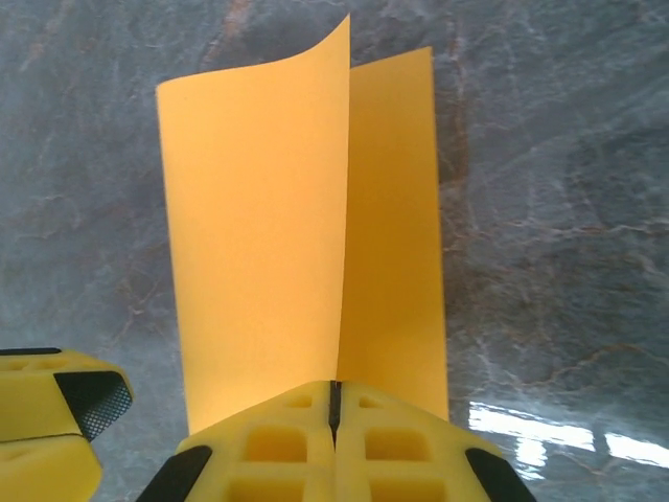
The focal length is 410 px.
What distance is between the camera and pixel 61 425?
0.466ft

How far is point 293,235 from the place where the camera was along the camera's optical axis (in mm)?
141

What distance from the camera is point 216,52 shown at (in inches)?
6.05

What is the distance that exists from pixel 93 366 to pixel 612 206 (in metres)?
0.173

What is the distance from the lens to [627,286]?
9.2 centimetres

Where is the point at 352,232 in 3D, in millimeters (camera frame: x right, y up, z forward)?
(4, 5, 128)

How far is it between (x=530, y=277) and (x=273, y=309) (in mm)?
87

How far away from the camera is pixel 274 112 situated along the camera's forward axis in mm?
140

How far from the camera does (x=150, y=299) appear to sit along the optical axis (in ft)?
0.657

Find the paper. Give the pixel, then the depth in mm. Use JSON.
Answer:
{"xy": [262, 231], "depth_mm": 148}

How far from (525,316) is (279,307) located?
0.082m

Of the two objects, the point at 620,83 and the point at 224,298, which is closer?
the point at 620,83

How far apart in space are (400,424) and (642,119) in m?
0.081

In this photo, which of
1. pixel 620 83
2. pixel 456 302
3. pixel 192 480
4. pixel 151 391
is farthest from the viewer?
pixel 151 391

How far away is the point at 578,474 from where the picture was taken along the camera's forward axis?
0.337 ft

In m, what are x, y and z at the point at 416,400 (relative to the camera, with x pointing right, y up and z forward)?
(0.024, -0.046, 0.124)

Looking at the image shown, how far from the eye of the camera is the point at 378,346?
0.128m

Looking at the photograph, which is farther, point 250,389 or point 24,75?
point 24,75
